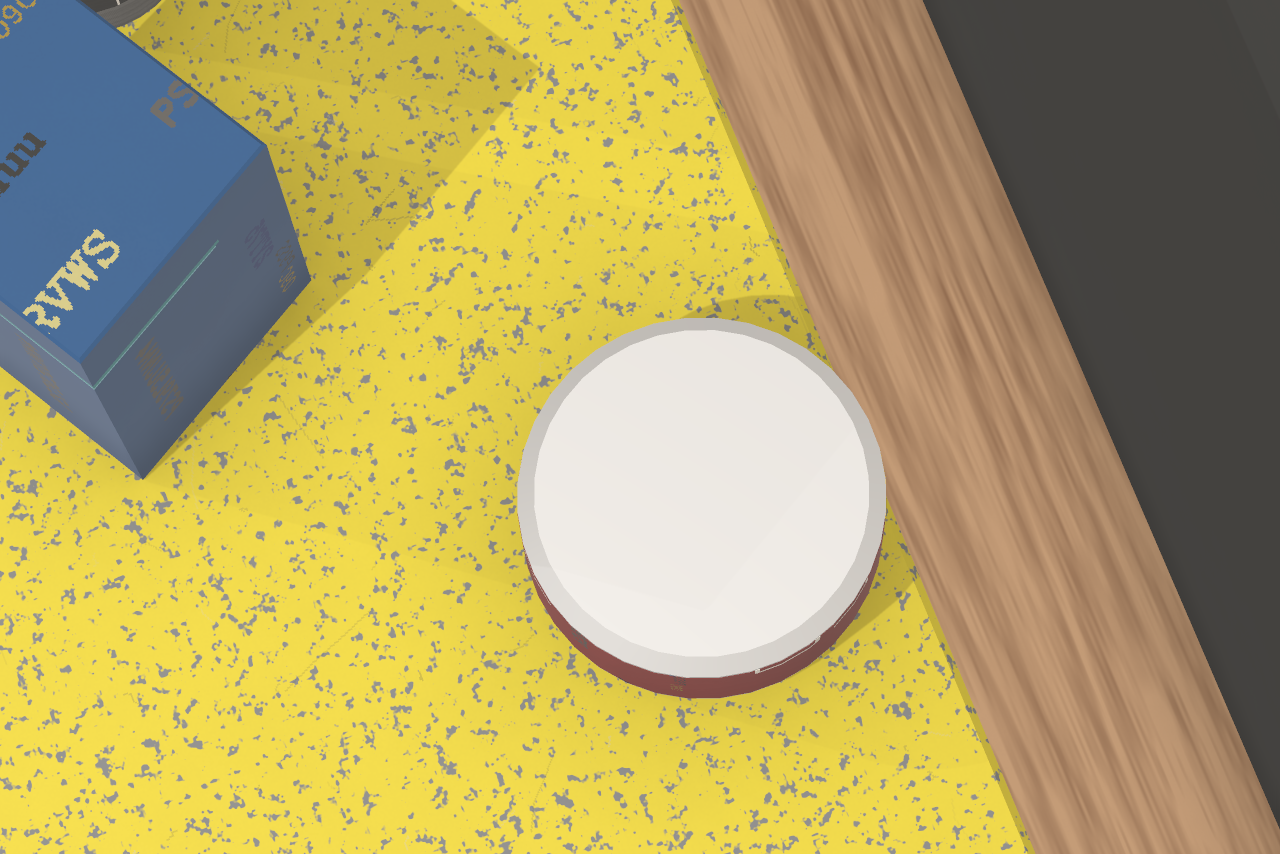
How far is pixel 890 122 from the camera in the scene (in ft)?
6.710

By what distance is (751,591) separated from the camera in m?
1.116

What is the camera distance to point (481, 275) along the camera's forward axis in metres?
1.171

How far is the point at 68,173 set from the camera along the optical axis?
106.1 centimetres

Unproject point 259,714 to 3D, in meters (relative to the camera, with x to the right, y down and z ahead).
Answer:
(-0.089, 0.067, 1.147)

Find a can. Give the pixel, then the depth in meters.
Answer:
[702, 507], 1.121 meters

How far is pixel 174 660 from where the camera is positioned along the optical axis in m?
1.151

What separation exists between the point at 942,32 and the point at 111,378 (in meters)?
1.001

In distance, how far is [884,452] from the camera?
6.601ft

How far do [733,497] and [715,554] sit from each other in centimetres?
1.4

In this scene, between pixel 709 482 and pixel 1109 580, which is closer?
pixel 709 482

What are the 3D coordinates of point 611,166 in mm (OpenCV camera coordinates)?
(-7, -63, 1177)

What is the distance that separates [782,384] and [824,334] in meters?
0.899

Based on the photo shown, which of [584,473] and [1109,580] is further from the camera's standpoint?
[1109,580]

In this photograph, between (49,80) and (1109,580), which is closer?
(49,80)

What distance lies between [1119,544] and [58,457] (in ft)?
2.963

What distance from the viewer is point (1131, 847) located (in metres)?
1.971

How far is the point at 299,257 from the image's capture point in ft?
3.766
